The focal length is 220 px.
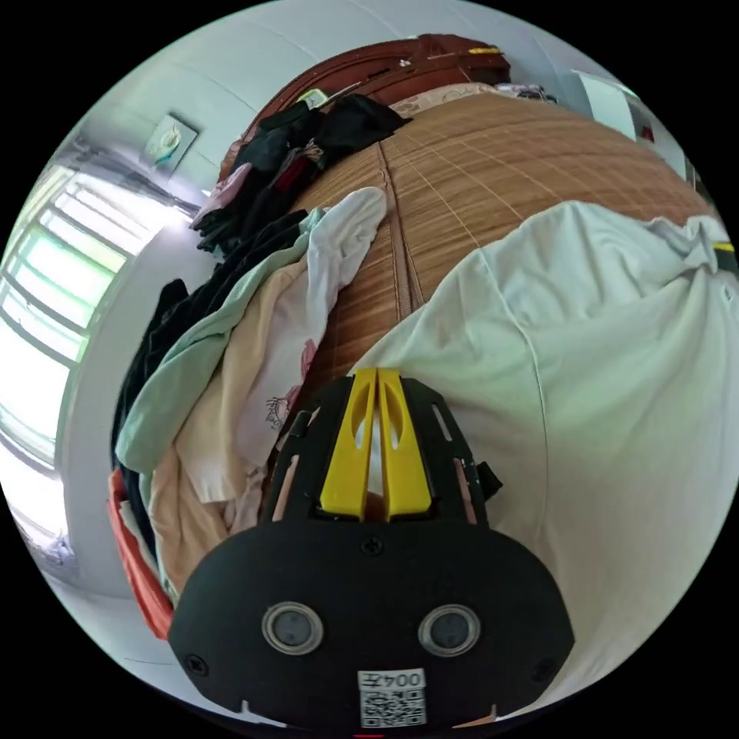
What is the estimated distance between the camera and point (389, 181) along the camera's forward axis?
32.7 centimetres

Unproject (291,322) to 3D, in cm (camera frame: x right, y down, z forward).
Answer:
(-8.2, -5.6, 21.0)

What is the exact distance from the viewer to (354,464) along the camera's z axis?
2.83 inches

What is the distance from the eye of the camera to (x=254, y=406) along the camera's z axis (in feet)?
0.598

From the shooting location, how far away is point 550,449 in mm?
96

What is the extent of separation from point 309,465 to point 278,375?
0.479 feet

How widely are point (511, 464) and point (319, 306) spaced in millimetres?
209

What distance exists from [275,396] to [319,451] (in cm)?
13.9

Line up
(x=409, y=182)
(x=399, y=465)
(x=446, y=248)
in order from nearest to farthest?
1. (x=399, y=465)
2. (x=446, y=248)
3. (x=409, y=182)

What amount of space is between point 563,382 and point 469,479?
0.310ft

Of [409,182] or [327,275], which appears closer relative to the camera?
[327,275]

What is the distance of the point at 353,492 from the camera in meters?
0.064

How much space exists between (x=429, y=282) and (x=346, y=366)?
0.116 metres

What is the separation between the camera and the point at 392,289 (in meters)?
0.218

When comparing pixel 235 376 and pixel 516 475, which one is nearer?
pixel 516 475

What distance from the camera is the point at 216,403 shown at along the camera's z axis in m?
0.171

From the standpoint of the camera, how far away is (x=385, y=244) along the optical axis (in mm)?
253

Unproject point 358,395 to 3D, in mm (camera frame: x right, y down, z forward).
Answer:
(-6, 8, 103)

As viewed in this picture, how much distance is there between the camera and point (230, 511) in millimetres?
201

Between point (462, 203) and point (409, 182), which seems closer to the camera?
point (462, 203)

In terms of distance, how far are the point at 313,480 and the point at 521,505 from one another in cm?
12.0

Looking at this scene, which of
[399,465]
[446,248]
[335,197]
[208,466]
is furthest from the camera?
[335,197]

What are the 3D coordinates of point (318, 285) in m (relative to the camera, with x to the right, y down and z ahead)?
(-0.055, -0.096, 0.211)
